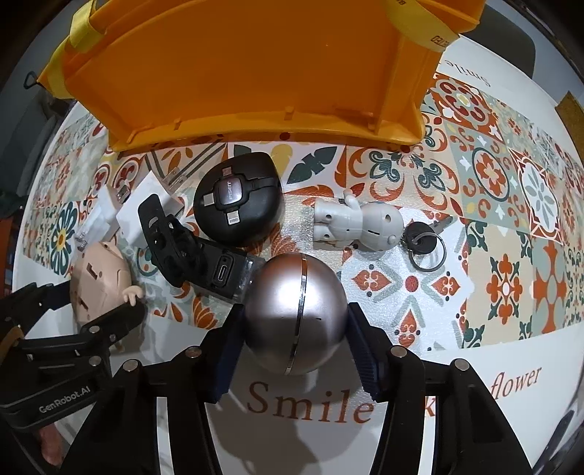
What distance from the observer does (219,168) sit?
0.407ft

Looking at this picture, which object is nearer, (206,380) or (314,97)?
(206,380)

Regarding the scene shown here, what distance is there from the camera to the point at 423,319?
0.12 m

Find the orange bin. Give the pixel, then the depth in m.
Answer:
(256, 73), 0.102 m

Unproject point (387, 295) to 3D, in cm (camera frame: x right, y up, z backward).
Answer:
(5.5, -2.6, -12.5)

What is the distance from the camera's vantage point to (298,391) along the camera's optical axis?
4.65 inches

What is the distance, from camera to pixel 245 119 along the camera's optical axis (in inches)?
5.52

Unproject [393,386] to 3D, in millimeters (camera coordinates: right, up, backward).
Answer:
(34, -47, -63)

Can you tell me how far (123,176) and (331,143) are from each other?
196 millimetres

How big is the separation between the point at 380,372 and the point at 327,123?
0.14 m

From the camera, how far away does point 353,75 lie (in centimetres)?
9.6

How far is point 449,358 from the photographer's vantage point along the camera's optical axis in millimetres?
112

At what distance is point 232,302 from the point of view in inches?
5.18

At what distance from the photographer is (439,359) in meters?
0.11

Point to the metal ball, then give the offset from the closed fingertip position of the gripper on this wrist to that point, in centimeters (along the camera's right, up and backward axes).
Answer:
(296, 314), offset (-0.1, 0.9, 3.2)

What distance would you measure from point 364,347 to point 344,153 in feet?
0.41

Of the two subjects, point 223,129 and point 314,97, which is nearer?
point 314,97

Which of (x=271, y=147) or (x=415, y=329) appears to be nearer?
(x=415, y=329)

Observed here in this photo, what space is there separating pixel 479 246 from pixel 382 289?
87 millimetres

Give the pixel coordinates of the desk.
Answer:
(520, 408)
